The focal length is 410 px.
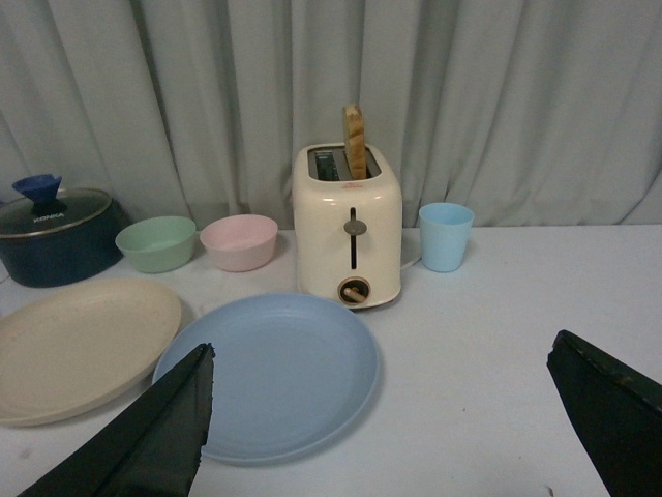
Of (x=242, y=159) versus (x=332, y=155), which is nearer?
(x=332, y=155)

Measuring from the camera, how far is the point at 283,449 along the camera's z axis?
0.36 meters

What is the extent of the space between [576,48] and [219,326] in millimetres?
594

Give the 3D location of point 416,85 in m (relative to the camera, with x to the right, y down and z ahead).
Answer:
(0.121, -0.240, 0.586)

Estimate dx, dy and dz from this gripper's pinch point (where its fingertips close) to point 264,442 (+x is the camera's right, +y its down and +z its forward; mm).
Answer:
(-68, 147, 268)

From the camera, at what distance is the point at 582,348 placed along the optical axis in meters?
0.09

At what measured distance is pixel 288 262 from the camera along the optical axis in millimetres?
644

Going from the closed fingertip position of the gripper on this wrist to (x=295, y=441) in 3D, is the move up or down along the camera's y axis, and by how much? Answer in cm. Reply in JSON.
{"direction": "down", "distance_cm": 14.6}

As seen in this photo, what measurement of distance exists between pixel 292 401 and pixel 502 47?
516 millimetres

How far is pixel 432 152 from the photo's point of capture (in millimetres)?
632

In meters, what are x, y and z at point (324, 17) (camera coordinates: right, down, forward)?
(-0.009, -0.311, 0.539)

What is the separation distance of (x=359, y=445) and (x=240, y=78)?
1.608ft

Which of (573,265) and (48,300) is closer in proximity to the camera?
(48,300)

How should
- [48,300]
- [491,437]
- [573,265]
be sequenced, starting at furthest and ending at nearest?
[573,265] > [48,300] > [491,437]

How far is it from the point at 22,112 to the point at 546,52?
2.514ft

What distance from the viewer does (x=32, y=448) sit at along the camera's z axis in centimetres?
37.5

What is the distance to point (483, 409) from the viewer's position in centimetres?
39.9

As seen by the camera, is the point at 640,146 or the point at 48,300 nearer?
the point at 48,300

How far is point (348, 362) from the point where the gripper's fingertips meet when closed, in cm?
35.8

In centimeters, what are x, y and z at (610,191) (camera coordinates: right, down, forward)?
(46.2, -10.3, 67.5)

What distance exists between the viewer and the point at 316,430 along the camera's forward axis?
14.79 inches

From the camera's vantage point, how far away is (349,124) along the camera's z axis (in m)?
0.50

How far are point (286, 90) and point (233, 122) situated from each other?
0.10 m

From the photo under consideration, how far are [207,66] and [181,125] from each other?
108mm

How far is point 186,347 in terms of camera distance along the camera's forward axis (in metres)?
0.46

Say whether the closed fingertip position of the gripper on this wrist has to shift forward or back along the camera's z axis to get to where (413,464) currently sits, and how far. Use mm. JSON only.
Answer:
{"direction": "forward", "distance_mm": 253}

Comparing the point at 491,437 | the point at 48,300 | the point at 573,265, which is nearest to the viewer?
the point at 491,437
